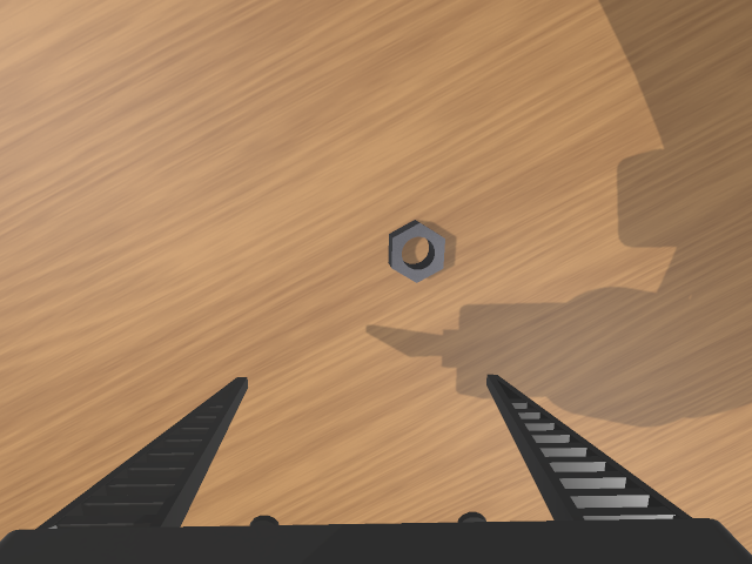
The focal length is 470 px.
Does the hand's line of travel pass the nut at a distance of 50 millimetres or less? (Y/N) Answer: Y
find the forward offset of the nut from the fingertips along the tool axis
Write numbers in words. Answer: seventy-five millimetres
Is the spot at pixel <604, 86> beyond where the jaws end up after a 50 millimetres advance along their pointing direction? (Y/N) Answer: Y
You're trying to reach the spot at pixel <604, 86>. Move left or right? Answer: right
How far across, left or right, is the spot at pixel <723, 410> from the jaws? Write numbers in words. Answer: right two hundred sixteen millimetres
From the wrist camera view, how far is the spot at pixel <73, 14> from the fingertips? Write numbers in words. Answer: one hundred ninety-seven millimetres
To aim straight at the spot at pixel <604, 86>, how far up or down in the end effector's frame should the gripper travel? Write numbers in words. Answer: up one hundred ten millimetres
